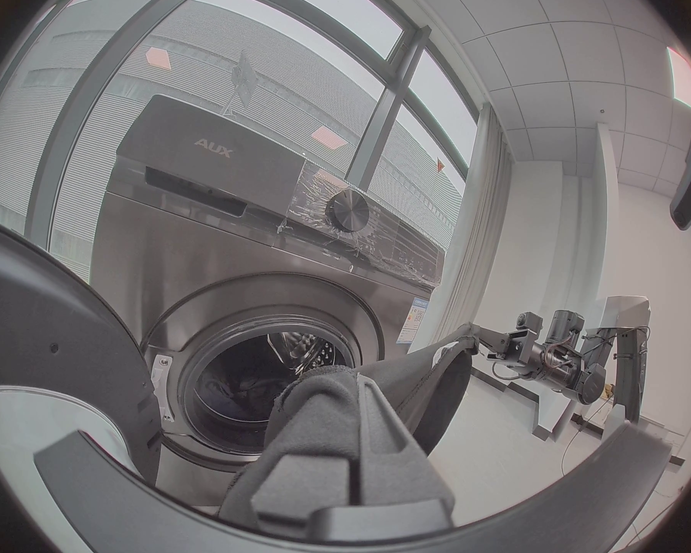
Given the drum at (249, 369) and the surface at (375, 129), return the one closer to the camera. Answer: drum at (249, 369)
